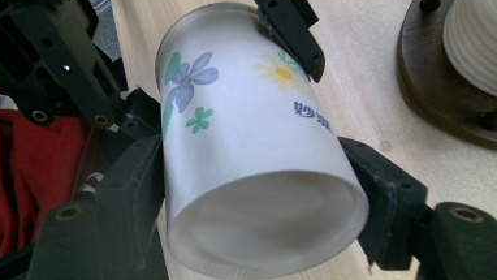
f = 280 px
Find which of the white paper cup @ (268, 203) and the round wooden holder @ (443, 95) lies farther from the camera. The round wooden holder.
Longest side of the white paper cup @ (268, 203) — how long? Roughly 87 millimetres.
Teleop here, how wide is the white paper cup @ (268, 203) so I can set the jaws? Roughly 42 millimetres.
